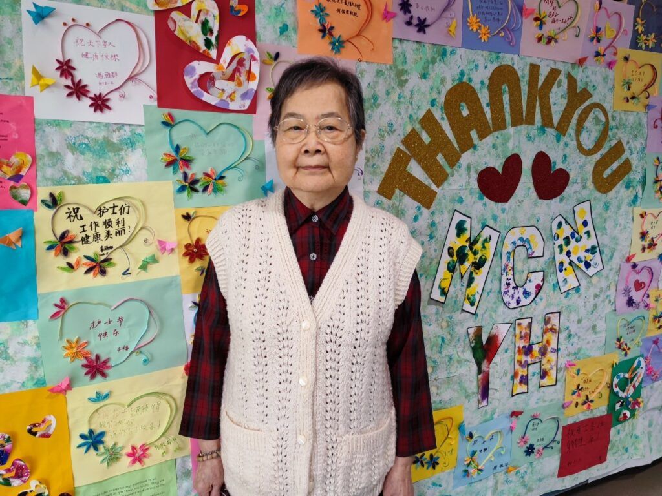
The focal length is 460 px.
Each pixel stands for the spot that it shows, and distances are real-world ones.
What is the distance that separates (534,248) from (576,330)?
1.30 feet

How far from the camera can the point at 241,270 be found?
919 millimetres

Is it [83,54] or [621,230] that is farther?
[621,230]

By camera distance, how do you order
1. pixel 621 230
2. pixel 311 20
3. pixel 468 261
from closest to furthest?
pixel 311 20 < pixel 468 261 < pixel 621 230

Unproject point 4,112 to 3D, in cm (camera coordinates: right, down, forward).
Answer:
(-64, -27, 90)

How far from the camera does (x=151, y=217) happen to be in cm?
105

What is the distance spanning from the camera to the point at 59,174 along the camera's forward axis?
955mm

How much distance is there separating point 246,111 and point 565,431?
64.2 inches

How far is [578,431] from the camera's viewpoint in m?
1.77

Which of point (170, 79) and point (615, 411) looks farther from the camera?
point (615, 411)

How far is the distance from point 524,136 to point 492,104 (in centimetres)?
17

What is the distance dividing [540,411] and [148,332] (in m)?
1.39

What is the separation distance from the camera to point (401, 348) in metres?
1.05

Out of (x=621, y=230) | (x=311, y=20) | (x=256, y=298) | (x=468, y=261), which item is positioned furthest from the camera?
(x=621, y=230)

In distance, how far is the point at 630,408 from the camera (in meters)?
1.87

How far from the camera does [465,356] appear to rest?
1.49 metres

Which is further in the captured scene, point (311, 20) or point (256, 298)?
point (311, 20)

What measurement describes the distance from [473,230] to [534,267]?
0.30 m

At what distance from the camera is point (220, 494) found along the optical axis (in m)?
1.06

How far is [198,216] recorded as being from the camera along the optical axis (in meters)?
1.09

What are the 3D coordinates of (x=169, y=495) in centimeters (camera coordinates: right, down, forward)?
(-41, 62, 115)

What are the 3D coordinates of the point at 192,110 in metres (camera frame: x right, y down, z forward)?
(-0.32, -0.32, 1.05)

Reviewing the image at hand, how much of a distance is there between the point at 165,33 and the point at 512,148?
1.05 m
